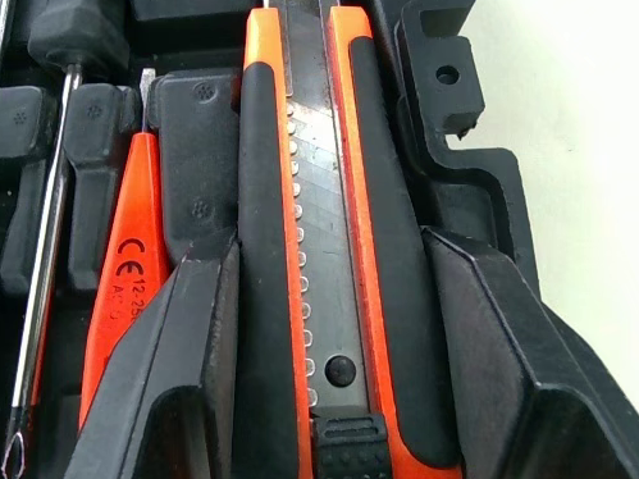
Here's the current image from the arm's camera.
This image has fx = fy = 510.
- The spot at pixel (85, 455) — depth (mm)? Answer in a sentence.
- The spot at pixel (85, 455) sits 53 mm from the camera.
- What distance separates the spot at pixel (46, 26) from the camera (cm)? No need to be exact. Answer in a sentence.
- Measured from the camera, the spot at pixel (46, 26) is 11 cm away.
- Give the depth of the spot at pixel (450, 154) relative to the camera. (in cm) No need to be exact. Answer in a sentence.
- The range from the camera to the spot at pixel (450, 154) is 10 cm.
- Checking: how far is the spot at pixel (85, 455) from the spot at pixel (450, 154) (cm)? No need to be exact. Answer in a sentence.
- The 3D distance between the spot at pixel (85, 455) and the spot at pixel (450, 154) comes to 8 cm.
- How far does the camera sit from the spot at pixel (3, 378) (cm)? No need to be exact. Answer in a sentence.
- The distance between the lens and the spot at pixel (3, 378) is 10 cm.
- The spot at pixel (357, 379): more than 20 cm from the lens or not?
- No.
